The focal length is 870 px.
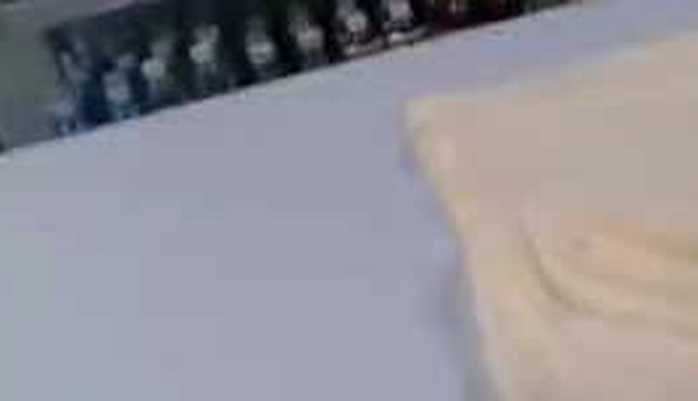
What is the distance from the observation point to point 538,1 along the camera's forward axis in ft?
4.291

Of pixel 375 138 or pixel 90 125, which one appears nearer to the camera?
pixel 375 138

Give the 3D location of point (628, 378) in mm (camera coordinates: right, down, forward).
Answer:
(87, 55, 259)

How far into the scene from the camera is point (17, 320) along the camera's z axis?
38.5 cm

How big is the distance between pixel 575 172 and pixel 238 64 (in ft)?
3.319

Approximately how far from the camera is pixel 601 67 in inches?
18.00

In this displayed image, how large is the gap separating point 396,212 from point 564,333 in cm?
11.7

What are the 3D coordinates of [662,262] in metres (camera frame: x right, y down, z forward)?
(0.114, 0.022, 0.303)

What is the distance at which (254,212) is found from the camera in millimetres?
415

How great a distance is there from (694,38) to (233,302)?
0.941 feet

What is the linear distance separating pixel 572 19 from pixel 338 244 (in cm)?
24.2

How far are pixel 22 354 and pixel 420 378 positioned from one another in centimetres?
16.9

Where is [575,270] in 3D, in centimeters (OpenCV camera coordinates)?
(8.4, 2.6, 31.3)

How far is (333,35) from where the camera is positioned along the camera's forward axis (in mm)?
1333

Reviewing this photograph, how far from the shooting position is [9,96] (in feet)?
4.235

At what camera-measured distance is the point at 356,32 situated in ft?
4.264

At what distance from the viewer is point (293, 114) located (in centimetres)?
49.9

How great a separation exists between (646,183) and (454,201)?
83 mm

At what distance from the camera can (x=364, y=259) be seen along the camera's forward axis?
35.6cm
